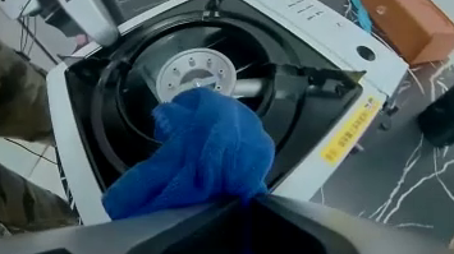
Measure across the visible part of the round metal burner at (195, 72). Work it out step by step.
Real size ≈ 6.9 cm
Opposite edges: (157, 77), (234, 69)
Size in the image = sqrt((234 - 157)^2 + (77 - 69)^2) = 77 px
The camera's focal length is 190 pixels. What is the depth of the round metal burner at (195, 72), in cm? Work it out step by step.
Depth = focal length * real size / size in the image = 190 * 6.9 / 77 = 17.0 cm
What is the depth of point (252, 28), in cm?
19.5
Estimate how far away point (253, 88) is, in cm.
16.7
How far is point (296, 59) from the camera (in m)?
0.178
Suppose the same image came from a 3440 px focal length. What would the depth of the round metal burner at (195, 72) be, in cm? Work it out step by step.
Depth = focal length * real size / size in the image = 3440 * 6.9 / 77 = 308.3 cm
